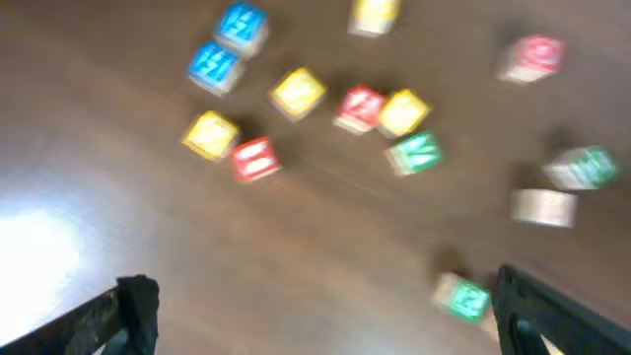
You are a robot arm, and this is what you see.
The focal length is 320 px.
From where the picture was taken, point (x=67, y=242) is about 30 centimetres away.
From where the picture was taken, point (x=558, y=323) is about 7 centimetres away.
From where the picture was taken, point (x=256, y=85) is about 32 centimetres away.
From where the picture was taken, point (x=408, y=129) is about 32 centimetres away.
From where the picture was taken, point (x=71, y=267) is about 30 centimetres away.
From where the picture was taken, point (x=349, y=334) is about 31 centimetres away.
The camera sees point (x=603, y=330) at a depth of 6 centimetres.
